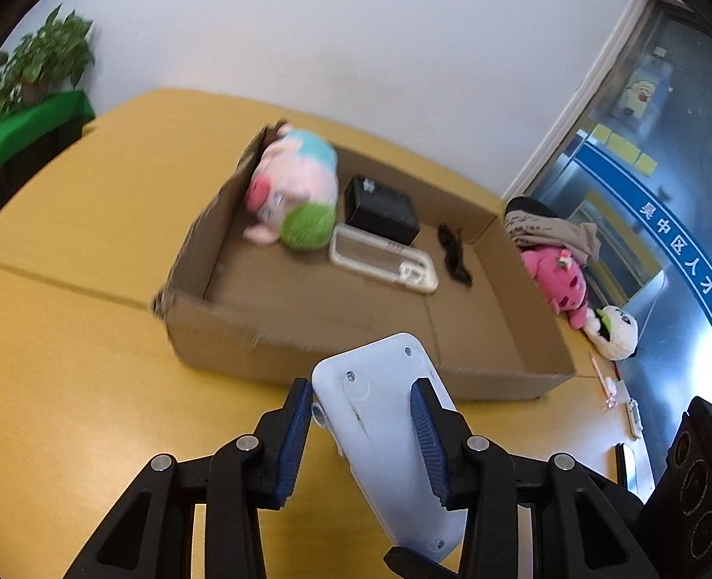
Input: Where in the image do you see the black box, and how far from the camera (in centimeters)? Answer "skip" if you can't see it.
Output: (382, 209), 38.8 centimeters
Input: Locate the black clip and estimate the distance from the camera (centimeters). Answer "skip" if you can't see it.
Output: (454, 256), 46.2 centimeters
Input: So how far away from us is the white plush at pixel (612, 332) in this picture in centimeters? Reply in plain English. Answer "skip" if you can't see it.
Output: 52.7 centimeters from the camera.
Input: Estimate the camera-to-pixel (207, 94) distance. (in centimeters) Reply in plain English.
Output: 64.8 centimeters, roughly.
